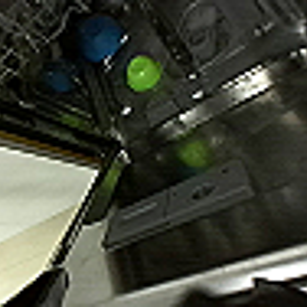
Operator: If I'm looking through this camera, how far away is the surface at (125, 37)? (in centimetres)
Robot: Approximately 78.2 cm.
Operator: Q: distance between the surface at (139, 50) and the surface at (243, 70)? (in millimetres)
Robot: ~271 mm
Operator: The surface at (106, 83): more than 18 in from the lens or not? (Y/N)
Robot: Y
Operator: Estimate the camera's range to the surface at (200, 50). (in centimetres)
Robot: I'd estimate 71.1 cm.
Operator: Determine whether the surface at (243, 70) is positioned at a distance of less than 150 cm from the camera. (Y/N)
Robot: Y
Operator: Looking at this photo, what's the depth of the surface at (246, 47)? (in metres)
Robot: The surface at (246, 47) sits about 0.697 m away.
